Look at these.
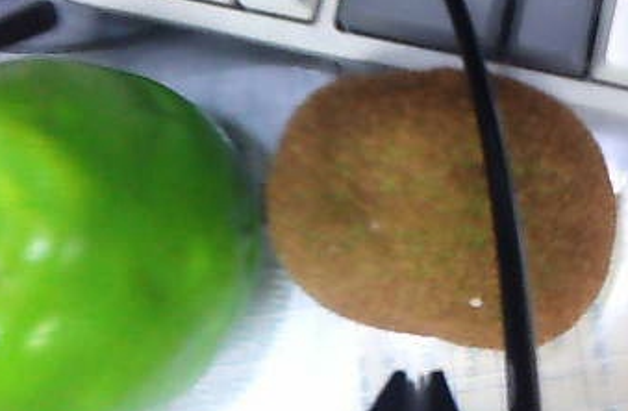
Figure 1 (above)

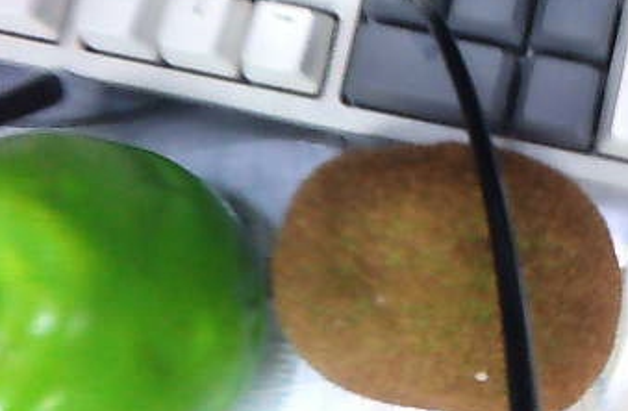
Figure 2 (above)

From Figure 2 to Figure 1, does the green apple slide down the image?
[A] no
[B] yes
[A]
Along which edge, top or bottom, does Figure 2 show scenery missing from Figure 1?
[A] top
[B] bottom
[A]
